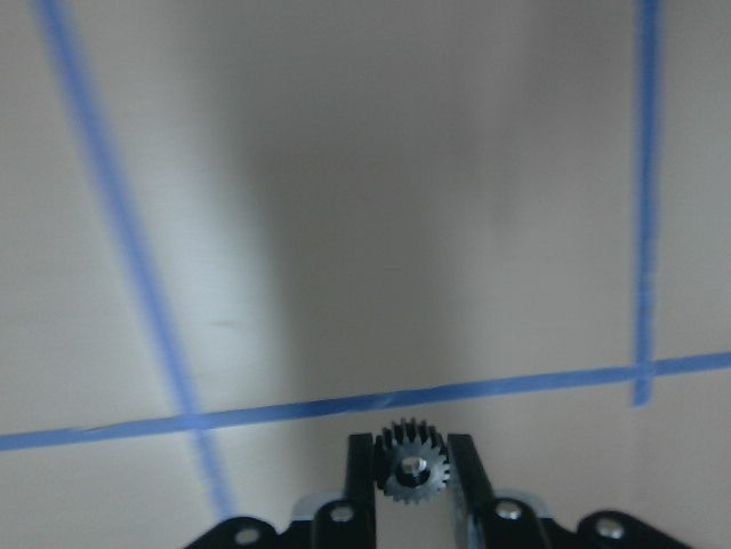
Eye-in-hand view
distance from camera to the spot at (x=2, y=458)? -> 30.7 cm
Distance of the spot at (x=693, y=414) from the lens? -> 30.5 cm
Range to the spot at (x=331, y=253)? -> 26.7 cm
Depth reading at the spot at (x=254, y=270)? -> 26.9 cm
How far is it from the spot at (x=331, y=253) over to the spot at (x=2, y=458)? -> 23.0 cm
